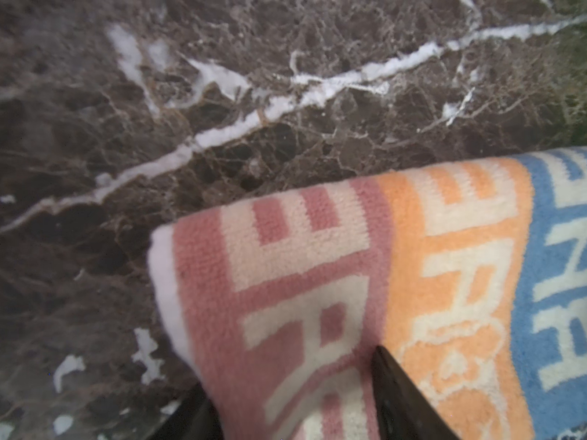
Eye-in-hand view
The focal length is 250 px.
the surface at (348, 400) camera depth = 0.091 m
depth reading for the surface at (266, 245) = 0.067 m
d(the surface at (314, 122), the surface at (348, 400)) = 0.099 m
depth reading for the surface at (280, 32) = 0.090 m
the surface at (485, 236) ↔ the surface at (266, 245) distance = 0.079 m
